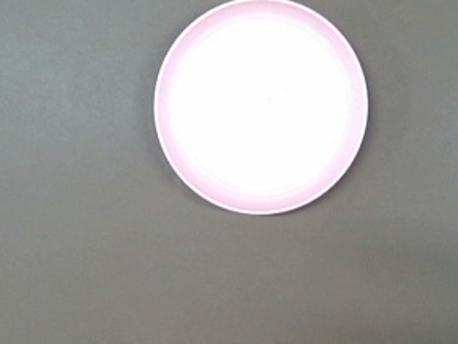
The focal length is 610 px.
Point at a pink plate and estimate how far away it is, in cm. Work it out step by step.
Pixel: (262, 84)
Edges: (155, 105), (367, 105)
Span in pixels = 367 − 155 = 212 px
Real span ≈ 19.8 cm
Distance from the camera = focal length × real span / span in pixels = 610 × 19.8 / 212 = 57.0 cm
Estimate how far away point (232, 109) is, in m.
0.586
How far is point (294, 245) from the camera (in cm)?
61.1
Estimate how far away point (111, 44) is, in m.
0.589
